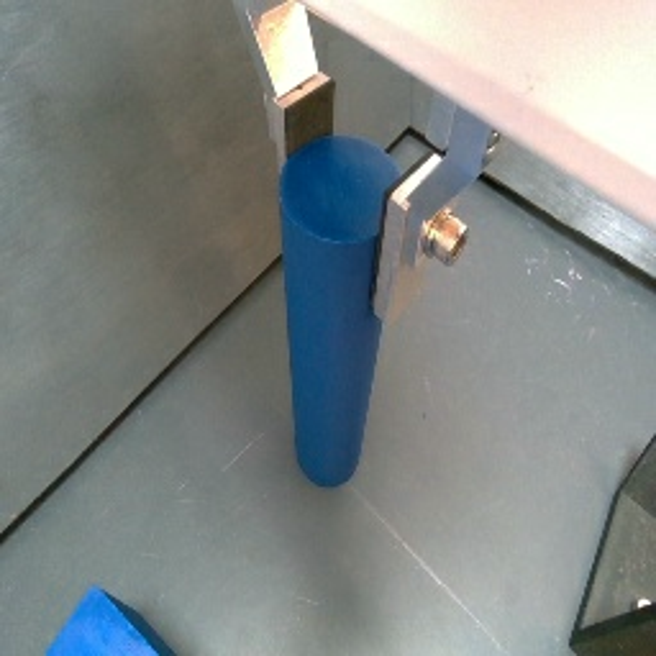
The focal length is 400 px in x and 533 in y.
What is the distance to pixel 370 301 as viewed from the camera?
14.7 cm

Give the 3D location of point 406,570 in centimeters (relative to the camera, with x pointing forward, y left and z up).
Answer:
(21.7, -4.7, -9.8)

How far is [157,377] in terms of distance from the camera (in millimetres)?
268

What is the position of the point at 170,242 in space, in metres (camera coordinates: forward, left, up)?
(0.263, 0.098, 0.044)

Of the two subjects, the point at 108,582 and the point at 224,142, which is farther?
the point at 224,142

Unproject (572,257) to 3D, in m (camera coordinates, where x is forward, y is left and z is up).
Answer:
(0.329, -0.209, 0.046)

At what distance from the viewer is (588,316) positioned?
30.1cm

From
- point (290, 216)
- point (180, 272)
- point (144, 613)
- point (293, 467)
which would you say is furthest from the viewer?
point (180, 272)

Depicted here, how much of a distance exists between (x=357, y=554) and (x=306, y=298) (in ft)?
0.417

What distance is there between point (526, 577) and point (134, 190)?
0.284 metres

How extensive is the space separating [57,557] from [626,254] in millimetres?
424

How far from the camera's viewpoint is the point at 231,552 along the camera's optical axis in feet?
0.719

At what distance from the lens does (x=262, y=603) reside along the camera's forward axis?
0.682 feet

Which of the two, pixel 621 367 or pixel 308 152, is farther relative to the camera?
pixel 621 367

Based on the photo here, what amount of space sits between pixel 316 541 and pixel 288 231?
0.466ft

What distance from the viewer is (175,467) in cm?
24.0

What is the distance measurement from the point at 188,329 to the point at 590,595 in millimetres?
261

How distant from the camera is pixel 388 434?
0.830 feet

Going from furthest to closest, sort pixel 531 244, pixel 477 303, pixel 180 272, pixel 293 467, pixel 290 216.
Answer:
pixel 531 244 > pixel 477 303 > pixel 180 272 > pixel 293 467 > pixel 290 216

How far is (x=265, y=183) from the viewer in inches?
11.93

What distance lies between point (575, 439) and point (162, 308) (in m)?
0.273

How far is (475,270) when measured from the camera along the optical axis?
0.319 metres

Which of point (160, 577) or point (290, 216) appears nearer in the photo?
point (290, 216)
